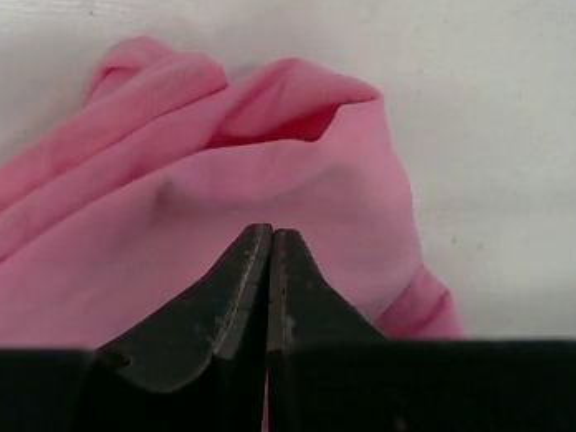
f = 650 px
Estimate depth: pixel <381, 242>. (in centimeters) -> 29.1
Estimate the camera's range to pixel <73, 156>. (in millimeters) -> 238
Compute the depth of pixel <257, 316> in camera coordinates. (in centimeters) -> 9.4
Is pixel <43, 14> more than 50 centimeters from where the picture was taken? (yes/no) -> no
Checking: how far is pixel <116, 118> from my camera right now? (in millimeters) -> 239
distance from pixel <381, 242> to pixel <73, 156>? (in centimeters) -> 13.6
